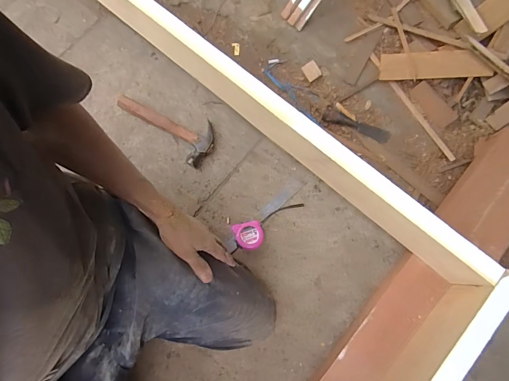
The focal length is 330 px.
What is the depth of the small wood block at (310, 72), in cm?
92.5
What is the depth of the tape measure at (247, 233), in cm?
77.5
